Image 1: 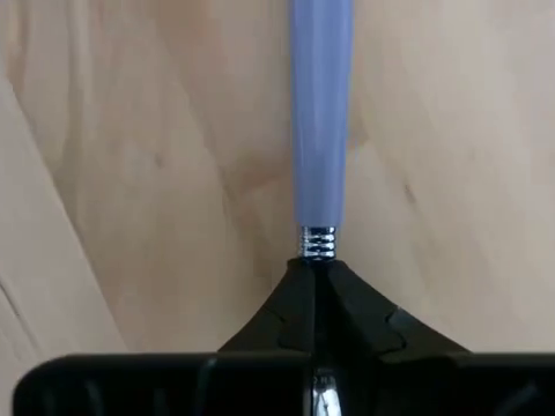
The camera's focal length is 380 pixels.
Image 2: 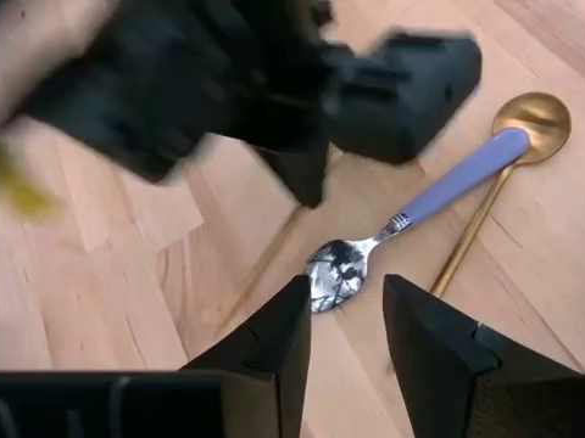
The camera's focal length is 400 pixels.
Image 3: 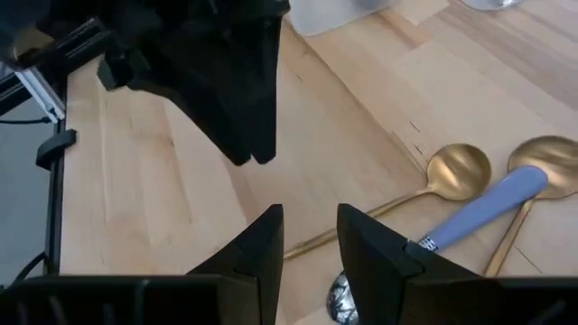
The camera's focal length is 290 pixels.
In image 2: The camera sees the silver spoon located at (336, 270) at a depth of 23 centimeters.
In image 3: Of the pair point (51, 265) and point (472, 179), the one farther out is point (51, 265).
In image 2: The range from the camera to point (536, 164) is 22 centimeters.
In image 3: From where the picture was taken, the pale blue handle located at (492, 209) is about 19 centimeters away.
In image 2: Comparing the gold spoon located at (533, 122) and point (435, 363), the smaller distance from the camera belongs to point (435, 363).
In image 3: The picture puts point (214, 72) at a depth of 14 centimeters.
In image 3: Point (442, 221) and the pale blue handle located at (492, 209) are 3 centimeters apart.
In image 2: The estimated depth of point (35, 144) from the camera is 36 centimeters.
